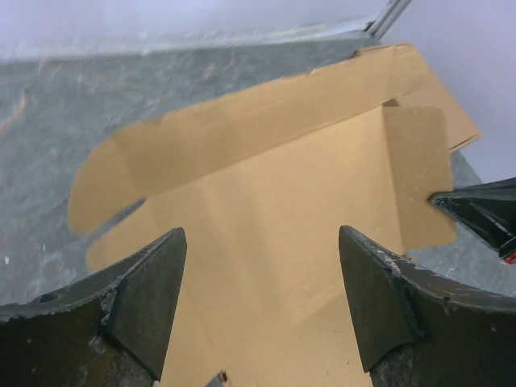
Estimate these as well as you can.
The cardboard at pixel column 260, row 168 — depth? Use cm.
28.6 cm
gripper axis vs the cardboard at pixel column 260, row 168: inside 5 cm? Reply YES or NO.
NO
